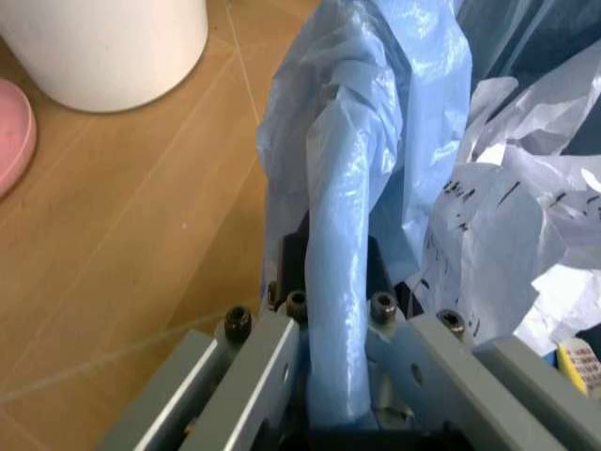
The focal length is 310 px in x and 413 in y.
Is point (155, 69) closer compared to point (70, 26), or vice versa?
point (70, 26)

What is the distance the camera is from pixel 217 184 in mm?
496

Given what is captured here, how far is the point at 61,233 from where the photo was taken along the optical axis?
443 mm

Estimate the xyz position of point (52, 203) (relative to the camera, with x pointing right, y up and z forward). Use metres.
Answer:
(-0.374, 0.029, 0.457)

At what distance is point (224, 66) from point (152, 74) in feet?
0.456

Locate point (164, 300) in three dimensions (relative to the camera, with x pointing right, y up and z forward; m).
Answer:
(-0.187, -0.074, 0.424)

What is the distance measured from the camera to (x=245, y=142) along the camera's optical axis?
53.2cm

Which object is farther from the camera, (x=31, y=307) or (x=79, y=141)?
(x=79, y=141)

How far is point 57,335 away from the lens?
1.292 ft

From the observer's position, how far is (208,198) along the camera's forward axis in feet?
1.593

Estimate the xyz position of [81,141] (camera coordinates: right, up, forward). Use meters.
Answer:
(-0.361, 0.109, 0.500)

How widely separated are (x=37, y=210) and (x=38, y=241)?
40 millimetres

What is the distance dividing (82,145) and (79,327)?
23.3cm

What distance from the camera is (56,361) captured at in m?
0.383

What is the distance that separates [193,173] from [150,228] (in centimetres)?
9.5

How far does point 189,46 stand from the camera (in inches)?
21.63

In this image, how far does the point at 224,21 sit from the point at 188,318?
47.2 cm

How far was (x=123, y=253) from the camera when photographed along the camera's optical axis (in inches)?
17.36

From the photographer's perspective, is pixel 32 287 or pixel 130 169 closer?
pixel 32 287

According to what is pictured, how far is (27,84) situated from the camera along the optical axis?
52.4 cm

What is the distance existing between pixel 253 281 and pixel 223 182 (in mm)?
137
